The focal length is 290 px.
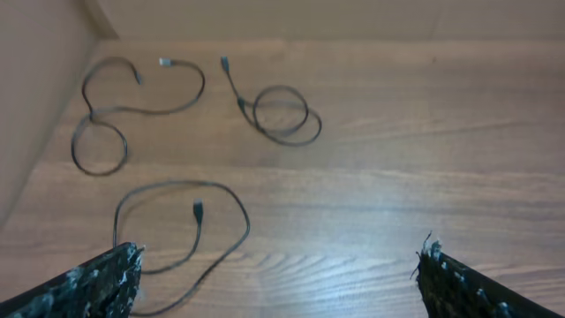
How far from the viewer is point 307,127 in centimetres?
60.3

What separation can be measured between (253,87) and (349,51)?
0.834 feet

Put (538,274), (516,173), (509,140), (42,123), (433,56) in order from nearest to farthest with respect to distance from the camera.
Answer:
(538,274)
(516,173)
(509,140)
(42,123)
(433,56)

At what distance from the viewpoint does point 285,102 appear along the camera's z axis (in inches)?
25.07

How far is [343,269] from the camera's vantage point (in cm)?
46.8

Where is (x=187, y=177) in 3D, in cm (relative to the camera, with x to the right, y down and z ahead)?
(-18.7, 3.4, 55.8)

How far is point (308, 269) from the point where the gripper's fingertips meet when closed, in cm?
40.5

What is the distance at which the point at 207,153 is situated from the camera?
1.913 feet

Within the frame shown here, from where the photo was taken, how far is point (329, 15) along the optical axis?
0.681 meters

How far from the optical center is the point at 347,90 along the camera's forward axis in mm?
647

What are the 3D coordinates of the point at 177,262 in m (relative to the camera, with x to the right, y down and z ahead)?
(-0.181, 0.174, 0.483)

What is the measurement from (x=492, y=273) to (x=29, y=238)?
79.6 centimetres

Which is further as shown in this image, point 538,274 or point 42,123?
point 42,123

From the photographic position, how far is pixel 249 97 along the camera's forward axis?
25.51 inches

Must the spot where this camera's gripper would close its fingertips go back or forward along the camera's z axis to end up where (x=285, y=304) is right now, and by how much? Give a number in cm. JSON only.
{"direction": "forward", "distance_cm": 35.2}

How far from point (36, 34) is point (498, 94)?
999 mm

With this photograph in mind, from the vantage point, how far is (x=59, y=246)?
0.503 metres

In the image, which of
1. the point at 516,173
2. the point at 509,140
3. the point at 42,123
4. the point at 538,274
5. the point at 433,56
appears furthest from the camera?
the point at 433,56

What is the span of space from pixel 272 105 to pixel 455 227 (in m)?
0.425

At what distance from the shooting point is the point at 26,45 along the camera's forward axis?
0.573 metres

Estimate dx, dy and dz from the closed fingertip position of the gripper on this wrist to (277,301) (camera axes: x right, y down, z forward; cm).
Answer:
(-0.9, 18.9, 35.4)

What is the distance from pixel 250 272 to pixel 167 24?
632mm

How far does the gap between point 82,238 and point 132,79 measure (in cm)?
38.1

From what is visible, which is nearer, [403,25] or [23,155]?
[23,155]

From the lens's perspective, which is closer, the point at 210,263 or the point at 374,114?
the point at 210,263

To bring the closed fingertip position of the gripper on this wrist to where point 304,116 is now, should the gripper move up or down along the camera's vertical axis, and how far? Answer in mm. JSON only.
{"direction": "up", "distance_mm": 127}

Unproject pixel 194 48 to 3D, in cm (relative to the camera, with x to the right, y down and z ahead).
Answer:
(-22.9, -28.7, 73.4)
